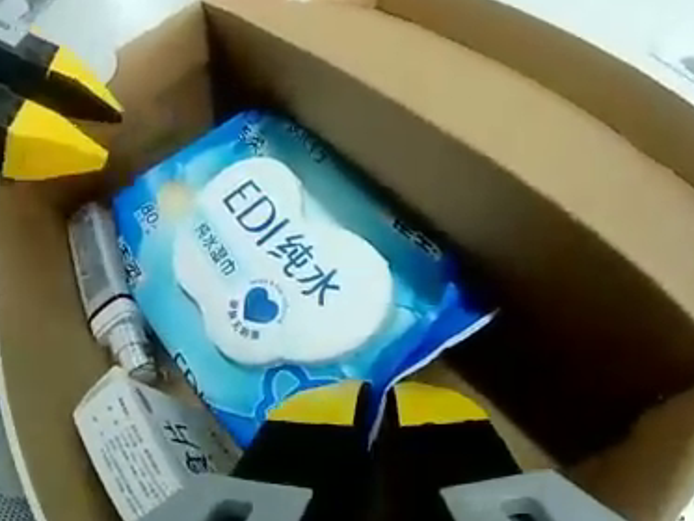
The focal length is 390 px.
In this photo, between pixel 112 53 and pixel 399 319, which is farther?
pixel 112 53

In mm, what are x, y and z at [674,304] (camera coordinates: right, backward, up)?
(72, -65, -13)

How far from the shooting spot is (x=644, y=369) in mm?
80

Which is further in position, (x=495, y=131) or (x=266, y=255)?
(x=266, y=255)

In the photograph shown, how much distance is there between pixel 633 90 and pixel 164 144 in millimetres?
290

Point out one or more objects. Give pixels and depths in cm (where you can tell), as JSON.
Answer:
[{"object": "soft blue wipes pack", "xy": [270, 263], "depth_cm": 15.4}, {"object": "small bottle", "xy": [101, 291], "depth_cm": 16.6}, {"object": "open brown shoe box", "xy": [28, 328]}, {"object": "white carton", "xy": [149, 440], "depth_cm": 9.7}]

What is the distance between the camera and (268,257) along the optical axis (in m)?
0.155

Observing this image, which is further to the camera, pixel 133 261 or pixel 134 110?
pixel 134 110

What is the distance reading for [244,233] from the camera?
162 millimetres

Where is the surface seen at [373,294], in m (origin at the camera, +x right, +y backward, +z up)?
(0.009, -0.139, -0.012)

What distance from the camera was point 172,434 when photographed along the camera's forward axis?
0.109 m

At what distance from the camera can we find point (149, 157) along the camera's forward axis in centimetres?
23.0

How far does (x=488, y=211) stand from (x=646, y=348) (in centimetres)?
5.9

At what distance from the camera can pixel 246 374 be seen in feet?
0.455

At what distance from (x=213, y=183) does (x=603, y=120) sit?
0.711ft

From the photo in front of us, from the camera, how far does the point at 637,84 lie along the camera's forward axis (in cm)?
15.5

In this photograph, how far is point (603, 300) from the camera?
84 mm

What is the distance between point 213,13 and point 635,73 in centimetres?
24.2
